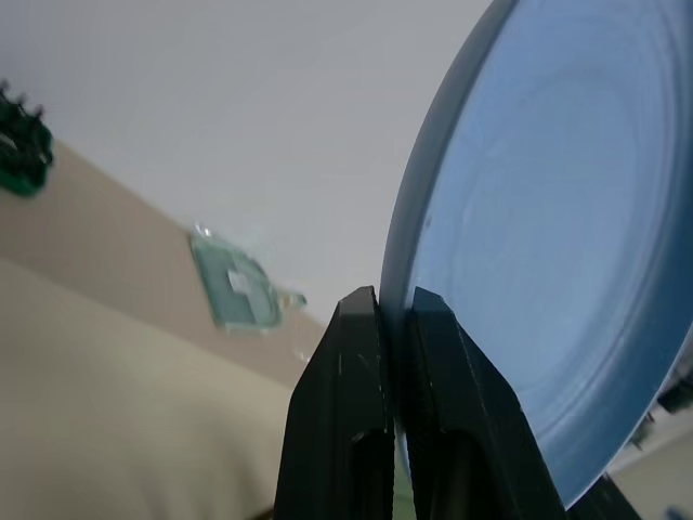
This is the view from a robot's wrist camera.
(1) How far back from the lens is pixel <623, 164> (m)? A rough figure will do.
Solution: 0.16
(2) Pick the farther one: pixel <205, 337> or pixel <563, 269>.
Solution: pixel <205, 337>
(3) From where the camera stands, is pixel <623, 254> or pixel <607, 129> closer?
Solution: pixel <607, 129>
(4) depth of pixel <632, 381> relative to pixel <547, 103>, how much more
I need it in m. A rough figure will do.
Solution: 0.07
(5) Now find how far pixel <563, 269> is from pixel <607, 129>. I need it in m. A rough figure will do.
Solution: 0.05
